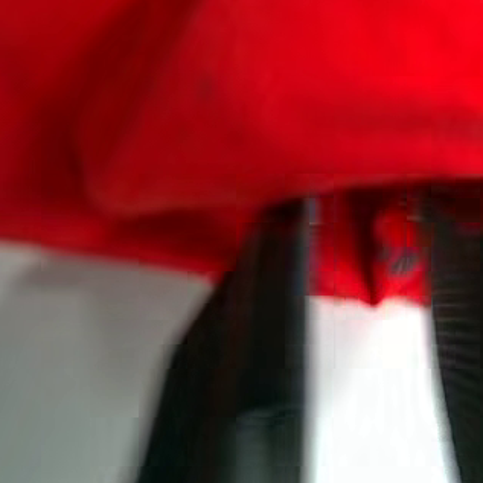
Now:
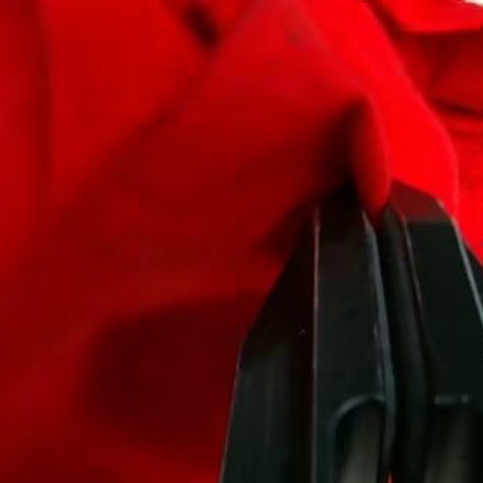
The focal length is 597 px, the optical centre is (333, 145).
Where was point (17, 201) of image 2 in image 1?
out of view
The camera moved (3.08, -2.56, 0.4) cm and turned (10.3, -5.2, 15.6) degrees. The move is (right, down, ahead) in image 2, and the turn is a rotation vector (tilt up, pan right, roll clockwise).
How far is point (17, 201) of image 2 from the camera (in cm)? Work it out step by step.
Match in image 1: out of view, so can't triangulate
Depth by eye ≈ 12.7 cm
